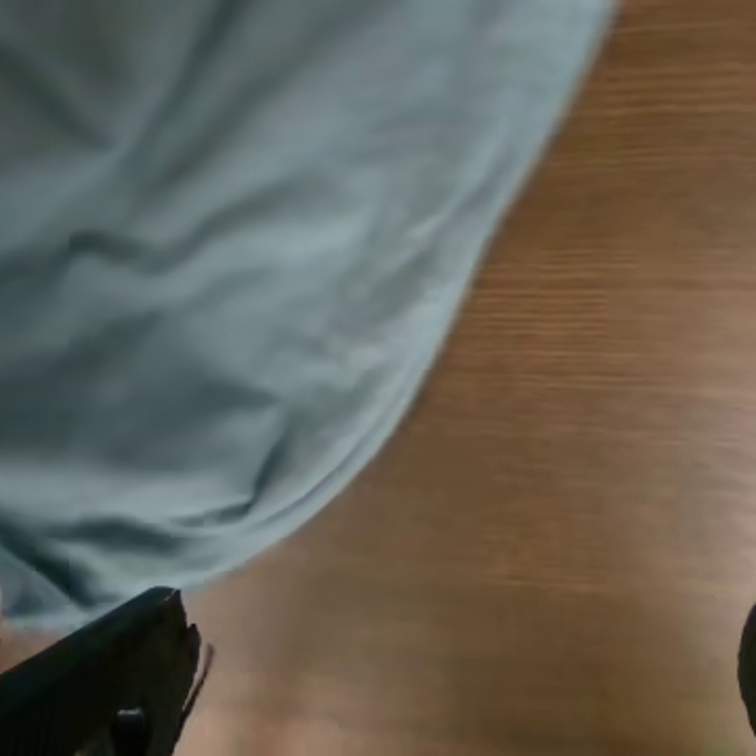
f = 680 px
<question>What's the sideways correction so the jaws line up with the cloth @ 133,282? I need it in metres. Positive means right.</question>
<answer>-0.110</answer>
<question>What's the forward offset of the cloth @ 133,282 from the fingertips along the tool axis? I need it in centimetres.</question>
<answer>14.3</answer>
